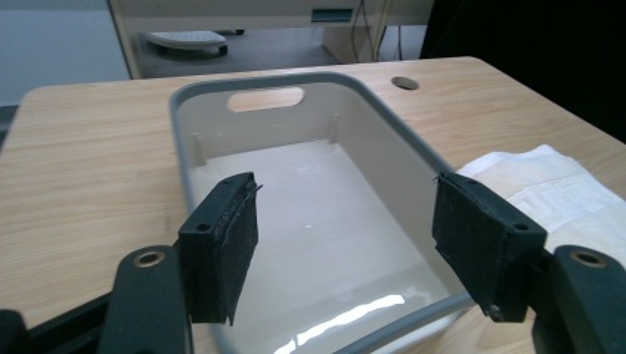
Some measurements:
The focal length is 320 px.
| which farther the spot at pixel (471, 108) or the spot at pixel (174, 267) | the spot at pixel (471, 108) |
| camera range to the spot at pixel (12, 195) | 291 mm |
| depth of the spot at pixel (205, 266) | 69 mm |
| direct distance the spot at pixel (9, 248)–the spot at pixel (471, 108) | 588 mm |
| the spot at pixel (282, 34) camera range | 2157 mm |
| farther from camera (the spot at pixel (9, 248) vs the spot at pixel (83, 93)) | the spot at pixel (83, 93) |
